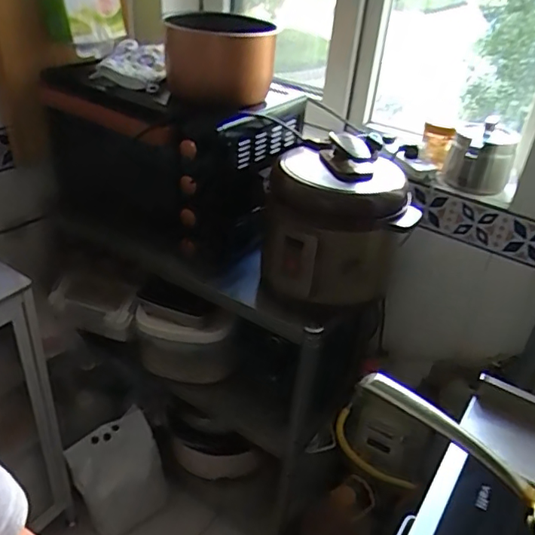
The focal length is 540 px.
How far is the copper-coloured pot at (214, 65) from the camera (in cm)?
100.8
